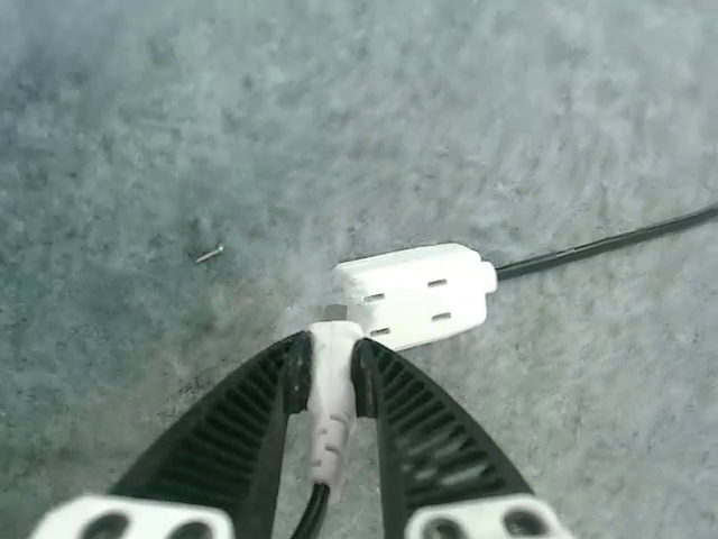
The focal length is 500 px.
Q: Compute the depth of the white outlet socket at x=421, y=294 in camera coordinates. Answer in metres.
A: Roughly 0.165 m.
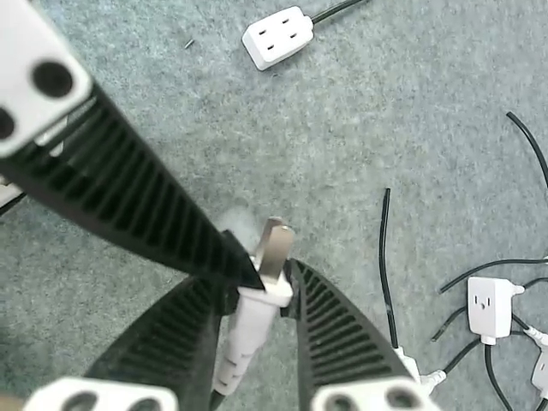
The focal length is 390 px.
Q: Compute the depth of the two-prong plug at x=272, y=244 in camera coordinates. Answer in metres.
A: Roughly 0.117 m.
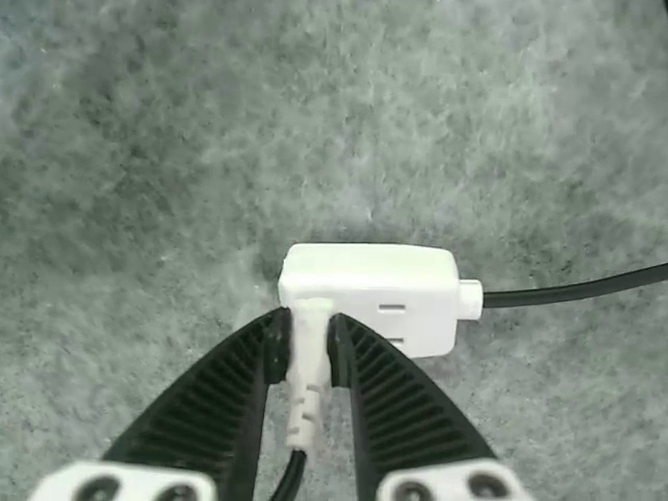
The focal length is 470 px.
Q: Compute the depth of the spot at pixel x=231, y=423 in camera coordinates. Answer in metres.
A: Roughly 0.091 m.
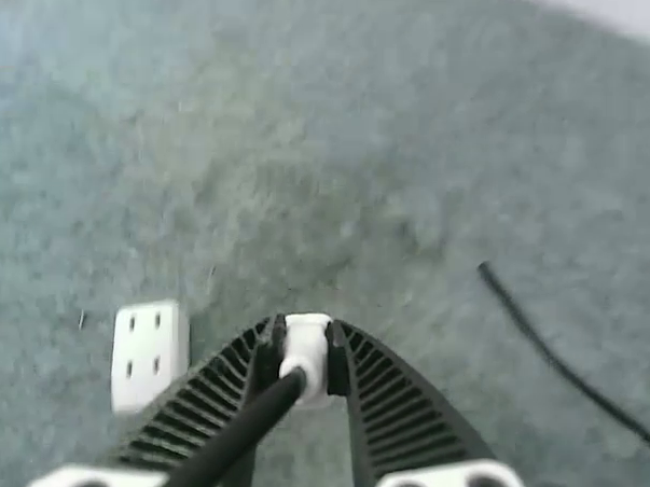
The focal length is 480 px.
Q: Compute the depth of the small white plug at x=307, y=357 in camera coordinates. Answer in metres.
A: Roughly 0.117 m.
